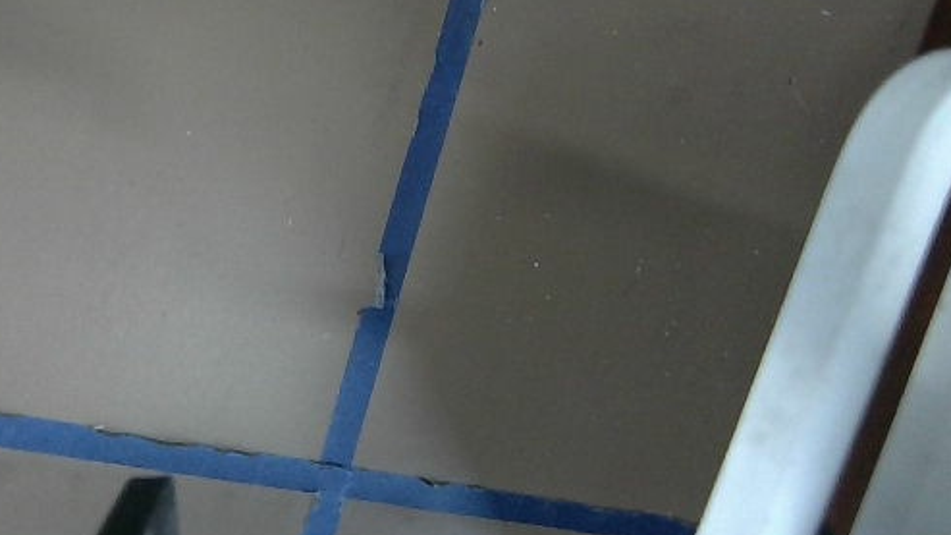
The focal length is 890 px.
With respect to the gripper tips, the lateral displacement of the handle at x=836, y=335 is 66 mm to the right.
